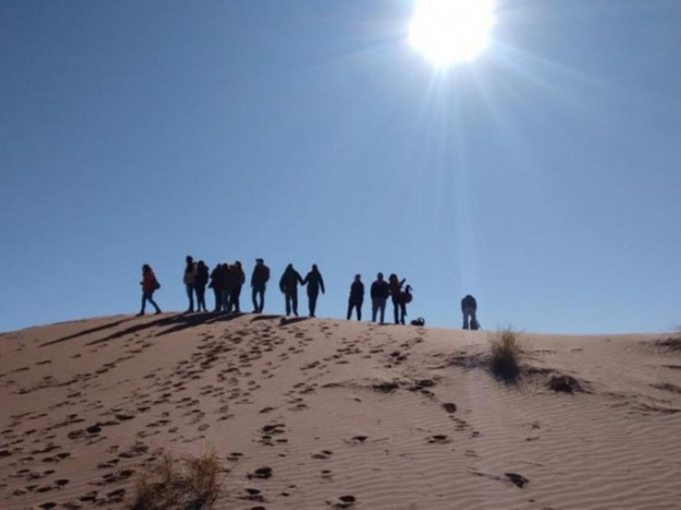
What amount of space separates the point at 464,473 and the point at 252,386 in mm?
4710

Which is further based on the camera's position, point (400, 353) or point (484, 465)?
point (400, 353)

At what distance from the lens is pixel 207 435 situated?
728cm

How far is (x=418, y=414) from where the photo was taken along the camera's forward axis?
753 centimetres

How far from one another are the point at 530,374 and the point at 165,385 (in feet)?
20.0

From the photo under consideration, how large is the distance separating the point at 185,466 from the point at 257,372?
4.37m

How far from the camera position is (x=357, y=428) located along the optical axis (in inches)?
283

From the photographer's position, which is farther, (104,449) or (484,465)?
(104,449)

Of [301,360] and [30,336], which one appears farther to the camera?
[30,336]

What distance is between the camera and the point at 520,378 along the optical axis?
344 inches

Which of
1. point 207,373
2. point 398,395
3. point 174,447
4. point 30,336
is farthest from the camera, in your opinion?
point 30,336

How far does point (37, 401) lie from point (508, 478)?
8.16 meters

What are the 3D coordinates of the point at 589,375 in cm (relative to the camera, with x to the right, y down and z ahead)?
(375, 182, 861)

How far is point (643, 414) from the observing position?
713 centimetres

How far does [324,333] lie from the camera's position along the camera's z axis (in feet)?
43.7

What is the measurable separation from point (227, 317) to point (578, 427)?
10.6 m

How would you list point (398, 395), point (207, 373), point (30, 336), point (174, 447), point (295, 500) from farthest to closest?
point (30, 336)
point (207, 373)
point (398, 395)
point (174, 447)
point (295, 500)

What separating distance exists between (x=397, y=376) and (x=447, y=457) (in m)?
3.07

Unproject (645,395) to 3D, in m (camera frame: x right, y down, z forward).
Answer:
(4.16, 1.92, 7.77)

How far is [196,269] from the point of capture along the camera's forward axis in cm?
1674

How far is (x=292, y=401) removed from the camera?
8516mm

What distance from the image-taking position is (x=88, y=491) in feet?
19.3

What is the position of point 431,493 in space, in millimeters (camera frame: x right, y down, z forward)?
(844, 2228, 5344)
